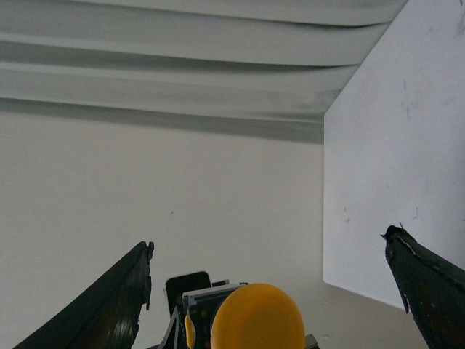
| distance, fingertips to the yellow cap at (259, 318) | 1.0in |
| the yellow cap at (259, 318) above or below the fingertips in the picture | below |
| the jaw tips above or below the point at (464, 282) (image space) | above |
